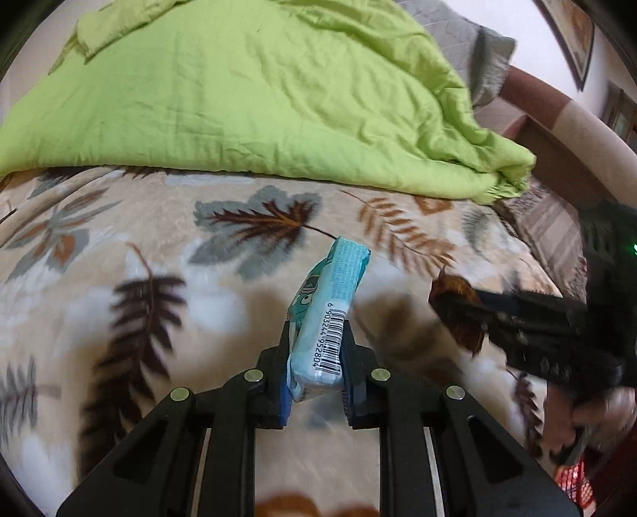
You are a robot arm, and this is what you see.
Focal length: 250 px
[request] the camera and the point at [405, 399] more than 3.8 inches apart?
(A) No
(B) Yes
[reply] A
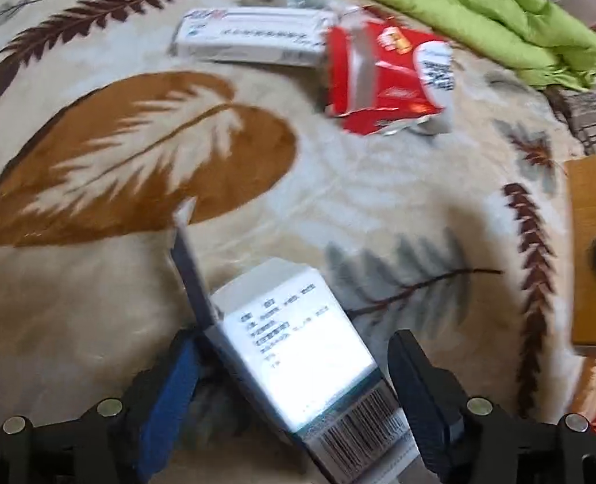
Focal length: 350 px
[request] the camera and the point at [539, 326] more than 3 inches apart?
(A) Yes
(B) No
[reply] A
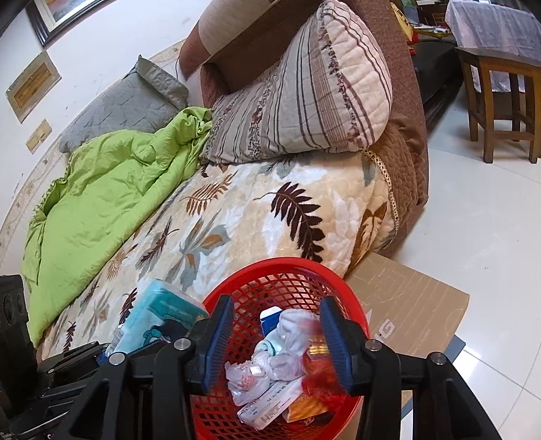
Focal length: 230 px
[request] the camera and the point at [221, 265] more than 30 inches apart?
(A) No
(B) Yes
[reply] A
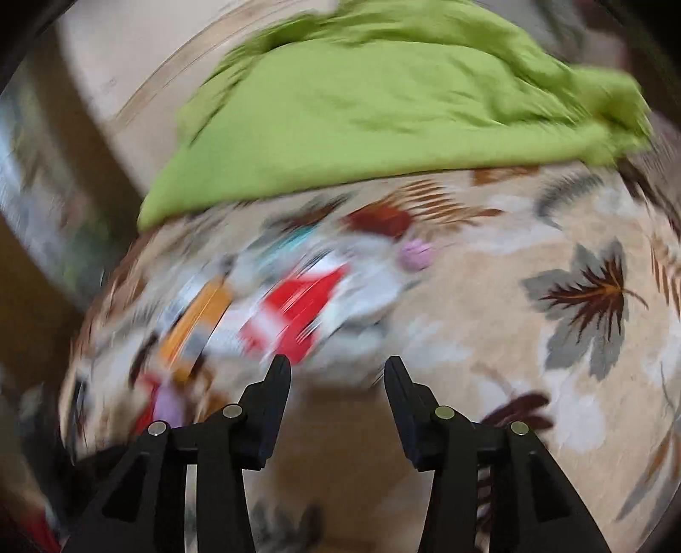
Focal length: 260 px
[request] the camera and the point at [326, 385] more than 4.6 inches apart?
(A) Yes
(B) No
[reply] A
